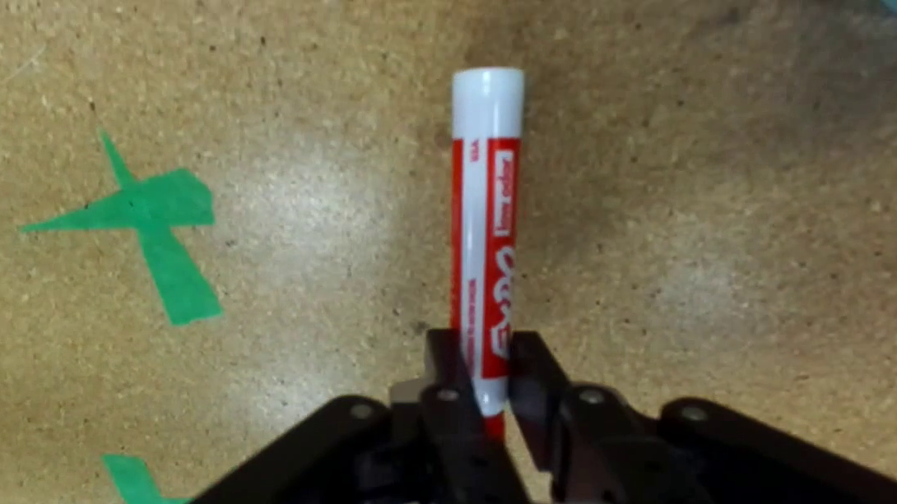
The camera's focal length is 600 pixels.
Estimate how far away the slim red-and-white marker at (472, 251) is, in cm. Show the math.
Physical size ≈ 1.6 cm
Opposite edges: (451, 251), (513, 252)
Size in pixels = √((513 - 451)² + (252 - 251)²) = 62 px
Depth = focal length · physical size / size in pixels = 600 · 1.6 / 62 = 15.5 cm
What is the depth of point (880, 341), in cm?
19.0
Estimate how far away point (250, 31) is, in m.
0.165
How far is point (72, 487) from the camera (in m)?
0.310
